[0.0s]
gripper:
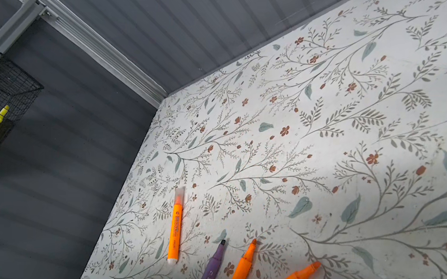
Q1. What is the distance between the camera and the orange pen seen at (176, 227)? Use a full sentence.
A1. The orange pen seen at (176, 227) appears at a camera distance of 0.45 m.

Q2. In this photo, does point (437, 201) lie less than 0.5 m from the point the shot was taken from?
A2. yes

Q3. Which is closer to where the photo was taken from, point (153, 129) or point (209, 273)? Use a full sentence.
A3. From the camera's viewpoint, the closer of point (153, 129) and point (209, 273) is point (209, 273).

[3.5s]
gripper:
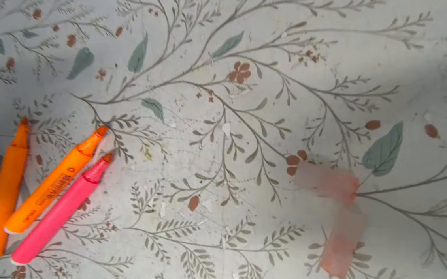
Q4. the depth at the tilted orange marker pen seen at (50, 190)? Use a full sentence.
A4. Seen from the camera, the tilted orange marker pen seen at (50, 190) lies at a depth of 0.23 m.

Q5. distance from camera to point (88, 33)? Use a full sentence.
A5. The distance from the camera to point (88, 33) is 0.25 m.

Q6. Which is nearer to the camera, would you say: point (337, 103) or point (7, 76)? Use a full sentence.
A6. Of point (337, 103) and point (7, 76), the one in front from the camera's view is point (337, 103).

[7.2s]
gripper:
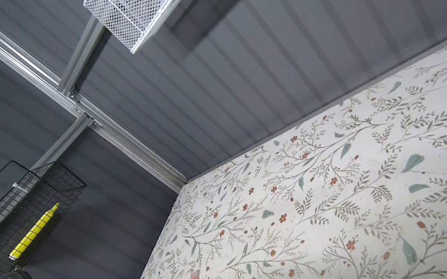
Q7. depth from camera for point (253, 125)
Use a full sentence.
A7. The distance between the camera and point (253, 125) comes out to 0.73 m.

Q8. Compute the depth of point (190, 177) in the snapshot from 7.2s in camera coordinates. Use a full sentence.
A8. Looking through the camera, point (190, 177) in the snapshot from 7.2s is about 1.00 m away.

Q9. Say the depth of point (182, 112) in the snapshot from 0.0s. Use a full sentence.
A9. Judging by eye, point (182, 112) in the snapshot from 0.0s is 0.71 m from the camera.

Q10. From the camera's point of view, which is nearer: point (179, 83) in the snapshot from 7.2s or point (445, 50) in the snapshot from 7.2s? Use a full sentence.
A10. From the camera's viewpoint, the closer of point (179, 83) in the snapshot from 7.2s and point (445, 50) in the snapshot from 7.2s is point (445, 50) in the snapshot from 7.2s.

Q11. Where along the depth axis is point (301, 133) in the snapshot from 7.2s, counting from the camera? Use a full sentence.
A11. The camera is separated from point (301, 133) in the snapshot from 7.2s by 0.58 m.

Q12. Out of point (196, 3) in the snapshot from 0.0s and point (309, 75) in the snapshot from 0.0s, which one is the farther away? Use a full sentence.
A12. Between point (196, 3) in the snapshot from 0.0s and point (309, 75) in the snapshot from 0.0s, the object deeper in the scene is point (196, 3) in the snapshot from 0.0s.

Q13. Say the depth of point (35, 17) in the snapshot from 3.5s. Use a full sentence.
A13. The distance between the lens and point (35, 17) in the snapshot from 3.5s is 0.28 m.

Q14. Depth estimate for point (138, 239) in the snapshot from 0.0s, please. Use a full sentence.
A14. Relative to the camera, point (138, 239) in the snapshot from 0.0s sits at a depth of 0.53 m.

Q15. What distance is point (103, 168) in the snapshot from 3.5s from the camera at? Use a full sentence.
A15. Point (103, 168) in the snapshot from 3.5s has a depth from the camera of 0.22 m.

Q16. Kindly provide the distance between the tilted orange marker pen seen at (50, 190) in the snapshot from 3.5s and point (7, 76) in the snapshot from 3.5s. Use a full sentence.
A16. The straight-line distance between the tilted orange marker pen seen at (50, 190) in the snapshot from 3.5s and point (7, 76) in the snapshot from 3.5s is 0.13 m.

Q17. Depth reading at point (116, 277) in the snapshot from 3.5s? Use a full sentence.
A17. Along the camera's viewing axis, point (116, 277) in the snapshot from 3.5s is 0.21 m out.

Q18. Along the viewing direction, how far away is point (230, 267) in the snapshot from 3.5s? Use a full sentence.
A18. In camera coordinates, point (230, 267) in the snapshot from 3.5s has a depth of 0.18 m.

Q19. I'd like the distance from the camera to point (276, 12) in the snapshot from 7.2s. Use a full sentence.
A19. The estimated depth of point (276, 12) in the snapshot from 7.2s from the camera is 0.52 m.

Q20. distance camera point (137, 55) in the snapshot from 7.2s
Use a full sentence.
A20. The distance between the lens and point (137, 55) in the snapshot from 7.2s is 0.70 m.

